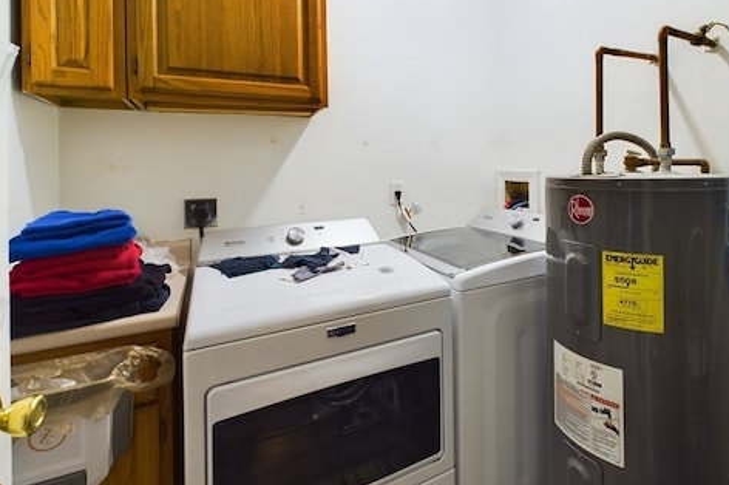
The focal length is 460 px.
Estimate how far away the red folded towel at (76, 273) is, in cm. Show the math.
Edges: (9, 285), (141, 260)
True size ≈ 29.3 cm
Apparent size = √((141 - 9)² + (285 - 260)²) = 134 px
Distance = focal length · true size / apparent size = 460 · 29.3 / 134 = 100.6 cm
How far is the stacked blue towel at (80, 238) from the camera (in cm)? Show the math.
Edges: (9, 242), (133, 221)
True size ≈ 27.4 cm
Apparent size = √((133 - 9)² + (242 - 221)²) = 126 px
Distance = focal length · true size / apparent size = 460 · 27.4 / 126 = 100.0 cm
